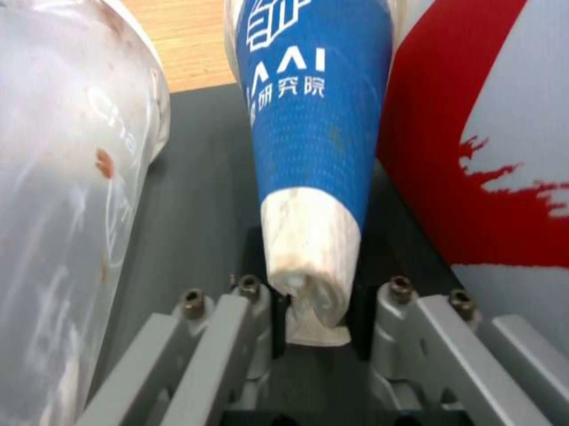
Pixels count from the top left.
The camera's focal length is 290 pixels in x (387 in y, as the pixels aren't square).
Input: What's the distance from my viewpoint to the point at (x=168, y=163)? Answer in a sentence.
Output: I'd say 177 millimeters.
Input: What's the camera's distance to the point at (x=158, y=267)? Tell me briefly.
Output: Looks like 135 millimeters.
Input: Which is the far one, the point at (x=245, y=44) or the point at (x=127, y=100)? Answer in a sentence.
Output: The point at (x=127, y=100) is the more distant one.
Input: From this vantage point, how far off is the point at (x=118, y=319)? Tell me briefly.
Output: 122 millimeters.
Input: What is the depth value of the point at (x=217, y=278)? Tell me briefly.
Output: Close to 132 millimeters.
